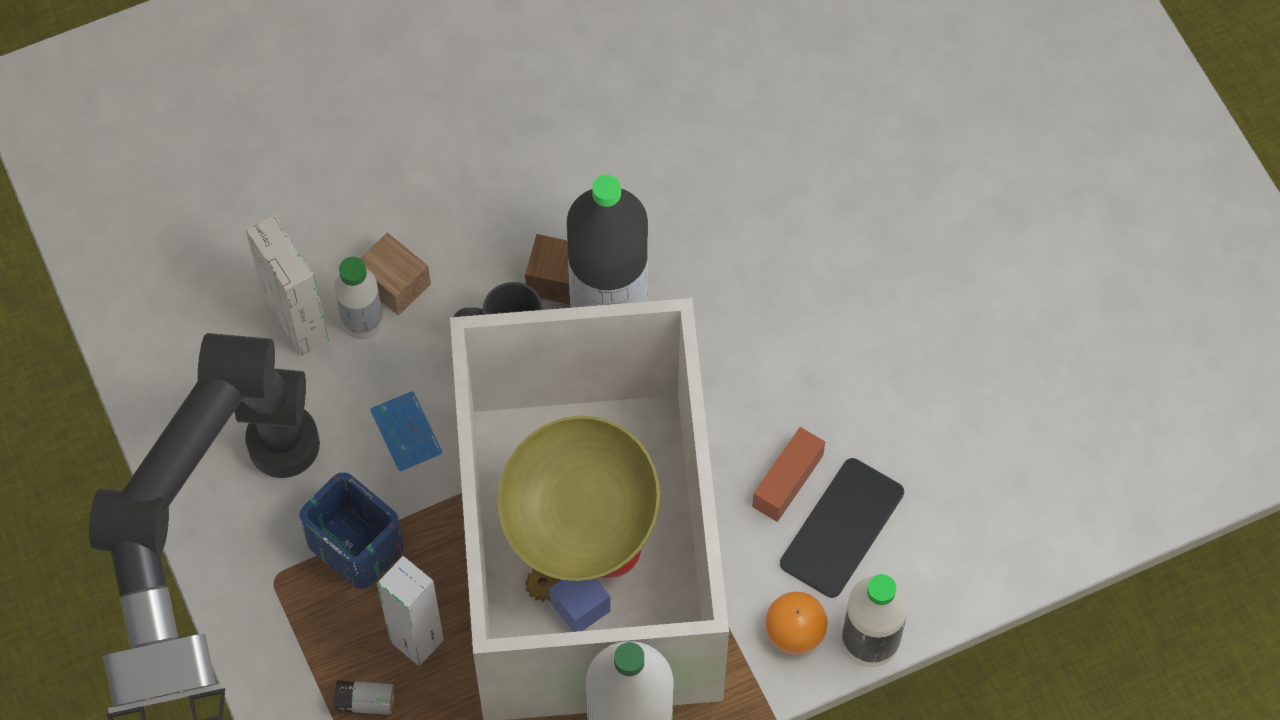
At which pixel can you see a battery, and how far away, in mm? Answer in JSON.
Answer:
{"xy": [364, 697], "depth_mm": 3069}

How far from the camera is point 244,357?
285.9cm

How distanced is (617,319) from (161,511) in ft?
1.761

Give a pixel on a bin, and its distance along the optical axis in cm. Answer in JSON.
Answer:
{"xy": [352, 530], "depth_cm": 318.3}

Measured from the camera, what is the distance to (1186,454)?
127.06 inches

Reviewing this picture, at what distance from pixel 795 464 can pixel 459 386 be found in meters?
0.406

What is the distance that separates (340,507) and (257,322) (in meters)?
0.259

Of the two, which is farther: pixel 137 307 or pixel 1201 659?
pixel 1201 659

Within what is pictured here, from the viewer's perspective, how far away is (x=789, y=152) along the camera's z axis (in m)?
3.393

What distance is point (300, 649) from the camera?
10.258ft

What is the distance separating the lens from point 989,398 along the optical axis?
10.685 ft

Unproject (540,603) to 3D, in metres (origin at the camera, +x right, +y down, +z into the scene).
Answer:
(-0.109, 0.268, 3.146)

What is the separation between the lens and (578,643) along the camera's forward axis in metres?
2.897

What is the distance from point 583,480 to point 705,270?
15.51 inches

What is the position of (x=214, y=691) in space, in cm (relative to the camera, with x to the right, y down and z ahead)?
(-42.1, 32.8, 283.2)

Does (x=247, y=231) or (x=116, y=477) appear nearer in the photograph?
(x=247, y=231)

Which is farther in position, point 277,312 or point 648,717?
point 277,312

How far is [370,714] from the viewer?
10.153 ft

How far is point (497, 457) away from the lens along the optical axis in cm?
322.1
